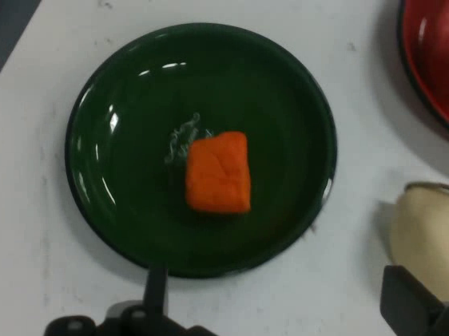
Suppose a gap were cut just big enough for the orange chunk to drop through. Could the green plate seen at (224, 73) be dropped through it? No
For a close-range photo scan at the same distance, which of the orange chunk or the green plate seen at (224, 73) would take fewer shots to cover completely? The orange chunk
